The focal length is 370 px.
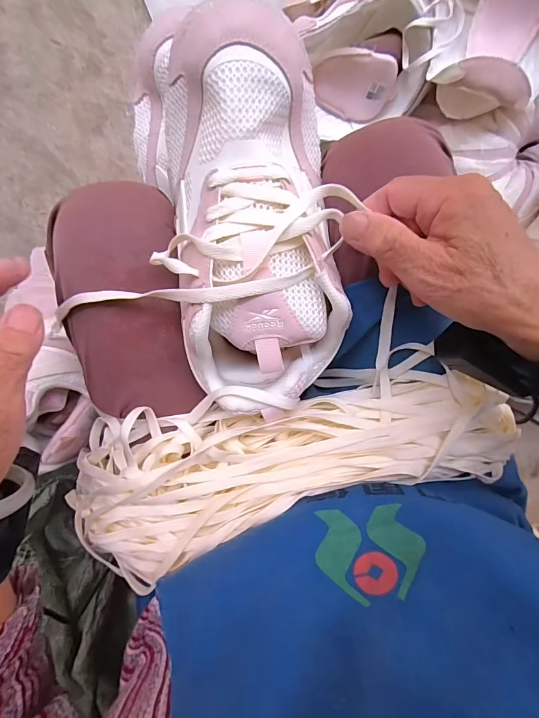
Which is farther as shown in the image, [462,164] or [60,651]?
[462,164]

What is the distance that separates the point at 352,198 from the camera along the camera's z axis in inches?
8.98

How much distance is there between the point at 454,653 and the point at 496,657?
0.017 meters

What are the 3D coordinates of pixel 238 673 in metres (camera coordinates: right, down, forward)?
(-0.014, 0.146, 0.169)

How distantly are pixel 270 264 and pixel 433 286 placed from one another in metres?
0.093

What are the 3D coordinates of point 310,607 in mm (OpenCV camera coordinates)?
(22, 135, 197)

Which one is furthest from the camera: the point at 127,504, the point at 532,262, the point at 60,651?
the point at 60,651

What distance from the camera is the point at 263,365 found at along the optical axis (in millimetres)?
242

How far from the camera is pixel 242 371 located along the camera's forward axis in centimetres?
29.2

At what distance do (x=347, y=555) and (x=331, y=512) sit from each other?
29 mm

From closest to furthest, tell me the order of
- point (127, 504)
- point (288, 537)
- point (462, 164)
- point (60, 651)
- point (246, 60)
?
point (246, 60) < point (288, 537) < point (127, 504) < point (60, 651) < point (462, 164)

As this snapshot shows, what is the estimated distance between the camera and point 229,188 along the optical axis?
21.8cm

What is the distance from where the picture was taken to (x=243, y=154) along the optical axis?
218mm

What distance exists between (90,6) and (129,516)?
34.03 inches

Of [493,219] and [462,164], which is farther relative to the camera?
[462,164]

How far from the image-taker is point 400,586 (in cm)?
20.4

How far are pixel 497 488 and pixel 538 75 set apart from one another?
0.575 meters

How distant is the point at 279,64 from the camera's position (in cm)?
20.9

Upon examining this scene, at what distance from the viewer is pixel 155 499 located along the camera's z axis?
0.266 metres

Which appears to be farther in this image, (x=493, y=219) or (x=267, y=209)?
(x=267, y=209)

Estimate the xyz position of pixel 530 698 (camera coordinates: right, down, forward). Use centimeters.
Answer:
(10.4, 13.5, 14.3)

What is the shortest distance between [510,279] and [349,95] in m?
0.518

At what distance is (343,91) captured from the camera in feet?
1.798
